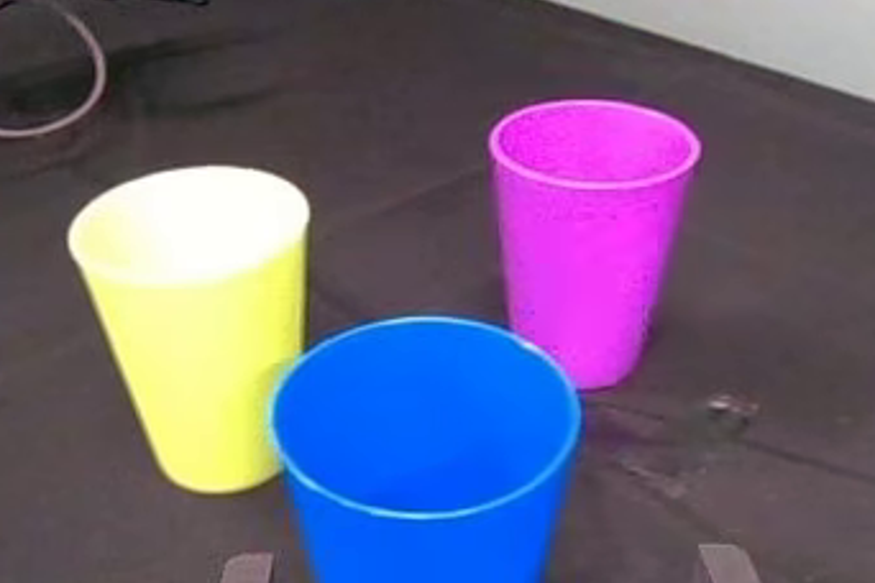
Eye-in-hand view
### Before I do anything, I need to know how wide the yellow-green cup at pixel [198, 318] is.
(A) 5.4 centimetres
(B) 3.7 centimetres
(A) 5.4 centimetres

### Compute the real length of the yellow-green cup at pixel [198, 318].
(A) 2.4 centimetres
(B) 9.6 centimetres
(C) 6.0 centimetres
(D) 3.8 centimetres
(B) 9.6 centimetres

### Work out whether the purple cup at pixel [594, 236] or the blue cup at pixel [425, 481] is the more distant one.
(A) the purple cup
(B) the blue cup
(A) the purple cup

